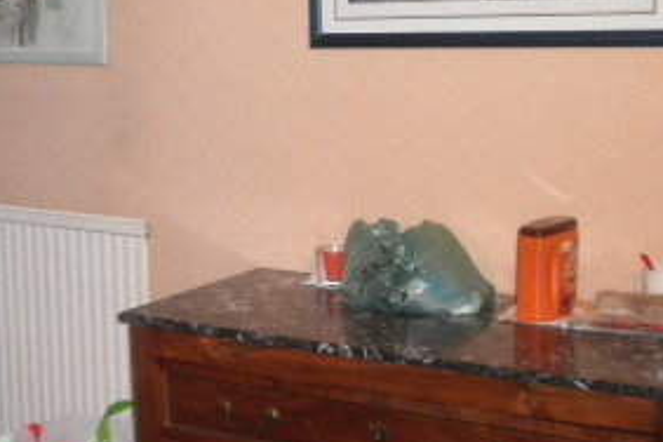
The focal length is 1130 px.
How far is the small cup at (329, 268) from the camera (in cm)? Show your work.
Edges: (329, 243), (329, 287)
Actual size ≈ 10.2 cm
Apparent size = 287 - 243 = 44 px
Distance = focal length · actual size / apparent size = 1130 · 10.2 / 44 = 262.0 cm
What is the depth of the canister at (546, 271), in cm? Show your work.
Edges: (548, 216), (544, 324)
Actual size ≈ 22.4 cm
Apparent size = √((548 - 544)² + (324 - 216)²) = 108 px
Distance = focal length · actual size / apparent size = 1130 · 22.4 / 108 = 234.4 cm
